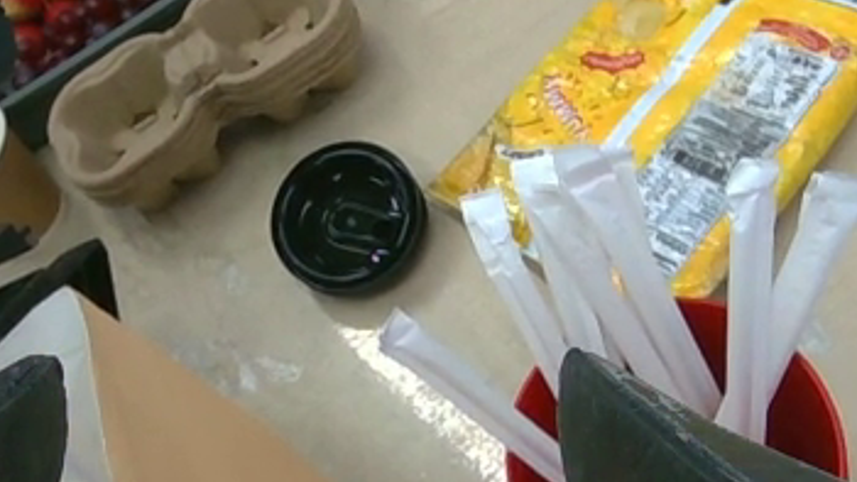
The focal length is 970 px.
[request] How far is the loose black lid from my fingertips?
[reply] 0.421 metres.
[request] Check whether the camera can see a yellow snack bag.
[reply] Yep.
